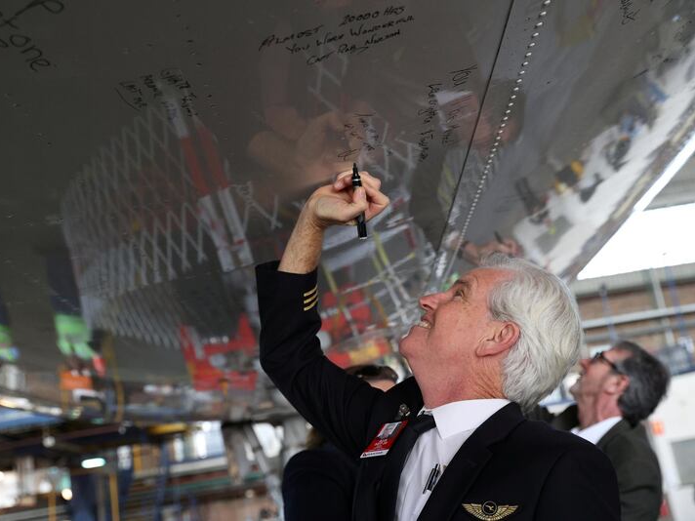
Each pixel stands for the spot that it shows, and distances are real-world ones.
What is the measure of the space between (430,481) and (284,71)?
1.16 metres

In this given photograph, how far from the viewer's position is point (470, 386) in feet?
7.34

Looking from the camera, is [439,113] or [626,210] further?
[626,210]

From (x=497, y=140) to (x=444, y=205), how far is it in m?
0.73

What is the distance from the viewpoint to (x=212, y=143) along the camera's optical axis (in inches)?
111

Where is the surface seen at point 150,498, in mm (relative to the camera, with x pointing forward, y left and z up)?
(28159, 6345, -7667)

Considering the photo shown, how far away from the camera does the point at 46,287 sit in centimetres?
428

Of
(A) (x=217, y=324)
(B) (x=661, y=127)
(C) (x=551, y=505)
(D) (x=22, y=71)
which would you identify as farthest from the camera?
(A) (x=217, y=324)

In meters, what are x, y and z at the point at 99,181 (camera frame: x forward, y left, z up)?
(2.99, 0.85, 0.27)

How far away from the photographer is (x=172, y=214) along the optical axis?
341cm

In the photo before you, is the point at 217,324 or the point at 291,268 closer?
the point at 291,268

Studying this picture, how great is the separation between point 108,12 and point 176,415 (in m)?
9.32

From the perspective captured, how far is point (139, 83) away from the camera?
234 centimetres

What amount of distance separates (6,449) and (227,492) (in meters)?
11.5

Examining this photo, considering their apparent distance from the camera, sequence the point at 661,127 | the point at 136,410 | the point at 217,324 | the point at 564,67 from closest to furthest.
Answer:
the point at 564,67 → the point at 661,127 → the point at 217,324 → the point at 136,410

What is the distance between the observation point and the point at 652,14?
8.71ft

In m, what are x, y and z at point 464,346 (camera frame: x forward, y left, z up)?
(2.24, -0.30, -0.22)

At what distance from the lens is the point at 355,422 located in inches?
100

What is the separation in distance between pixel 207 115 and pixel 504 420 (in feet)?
4.05

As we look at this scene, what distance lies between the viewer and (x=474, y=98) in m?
2.85

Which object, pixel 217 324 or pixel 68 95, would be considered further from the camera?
pixel 217 324

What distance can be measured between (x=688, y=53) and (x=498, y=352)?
1467mm

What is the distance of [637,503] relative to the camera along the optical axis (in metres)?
3.50
